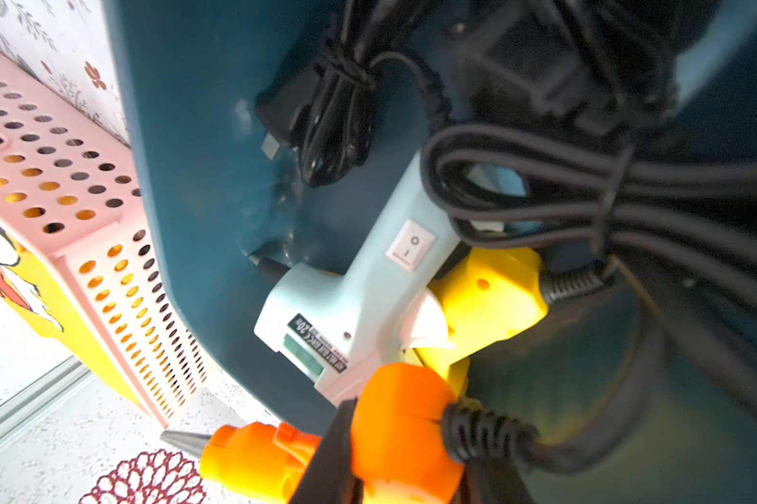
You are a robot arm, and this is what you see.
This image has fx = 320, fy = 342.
The Euclidean distance from the gripper fingertips to the yellow glue gun at 490,300 is 45 millimeters.
To line up with the pale blue glue gun at 350,314, the gripper must shift left.
The end-effector-frame vertical offset from the gripper line to the pale blue glue gun at 350,314 comes out to 12 millimeters up.
Only counting the approach direction, the pale blue glue gun at 350,314 is forward of the fingertip plane by 30 millimeters.
